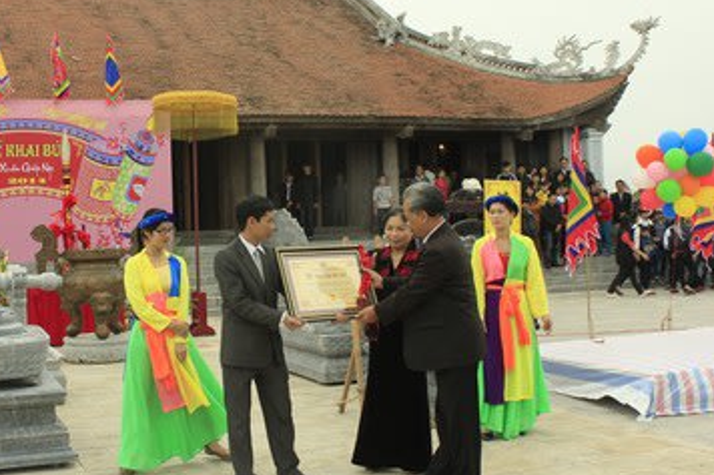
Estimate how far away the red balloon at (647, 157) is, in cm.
1080.5
